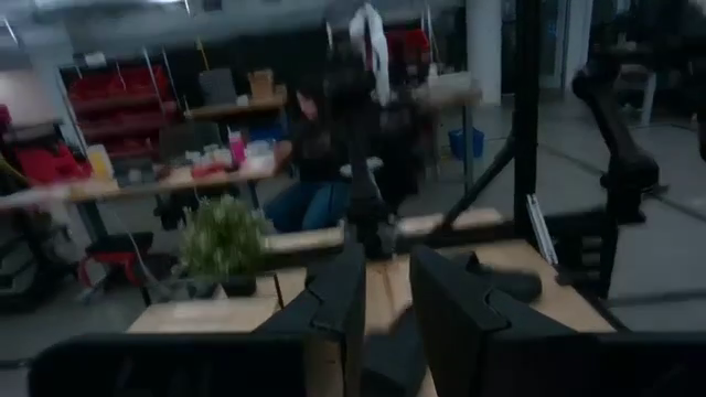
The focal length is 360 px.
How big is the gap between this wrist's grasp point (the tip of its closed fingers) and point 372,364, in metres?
0.428

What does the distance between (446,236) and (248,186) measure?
1.715 meters

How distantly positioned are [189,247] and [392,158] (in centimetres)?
163.5

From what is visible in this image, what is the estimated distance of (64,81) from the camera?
12.368 feet

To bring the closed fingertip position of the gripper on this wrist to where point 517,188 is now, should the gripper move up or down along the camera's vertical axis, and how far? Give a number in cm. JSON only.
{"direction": "up", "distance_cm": 5.0}

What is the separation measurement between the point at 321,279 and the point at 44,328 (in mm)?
2983

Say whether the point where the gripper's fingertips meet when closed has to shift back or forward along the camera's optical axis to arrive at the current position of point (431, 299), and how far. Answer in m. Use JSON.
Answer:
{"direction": "back", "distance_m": 0.025}

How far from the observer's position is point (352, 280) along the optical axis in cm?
7.9

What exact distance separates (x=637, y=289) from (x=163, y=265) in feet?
9.513

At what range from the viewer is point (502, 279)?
654 millimetres

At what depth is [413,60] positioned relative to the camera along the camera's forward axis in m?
3.526

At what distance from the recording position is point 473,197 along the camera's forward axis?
0.801 m

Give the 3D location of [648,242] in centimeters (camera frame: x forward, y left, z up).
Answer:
(224.8, -186.3, -25.6)

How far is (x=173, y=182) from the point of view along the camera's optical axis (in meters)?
2.016

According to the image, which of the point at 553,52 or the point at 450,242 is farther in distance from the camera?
the point at 553,52

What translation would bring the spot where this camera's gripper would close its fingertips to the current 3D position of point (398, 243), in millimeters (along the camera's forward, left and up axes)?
(743, -93, -80)

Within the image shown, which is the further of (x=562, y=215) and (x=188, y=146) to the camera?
(x=188, y=146)

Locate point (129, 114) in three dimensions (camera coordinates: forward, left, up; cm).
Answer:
(389.7, 248.4, 96.5)

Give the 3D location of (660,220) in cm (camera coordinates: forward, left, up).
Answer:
(246.9, -213.2, -12.8)

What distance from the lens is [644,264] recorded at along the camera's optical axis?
2.041 m

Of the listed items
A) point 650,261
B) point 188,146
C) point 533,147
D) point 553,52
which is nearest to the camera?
point 533,147

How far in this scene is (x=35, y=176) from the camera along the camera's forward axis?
2.219 metres

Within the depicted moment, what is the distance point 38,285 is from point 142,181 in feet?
4.511

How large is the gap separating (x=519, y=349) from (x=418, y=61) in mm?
3812

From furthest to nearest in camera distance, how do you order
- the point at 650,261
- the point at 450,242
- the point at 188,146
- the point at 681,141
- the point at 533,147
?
the point at 681,141
the point at 188,146
the point at 650,261
the point at 450,242
the point at 533,147

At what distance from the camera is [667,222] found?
2426 millimetres

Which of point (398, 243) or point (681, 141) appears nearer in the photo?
point (398, 243)
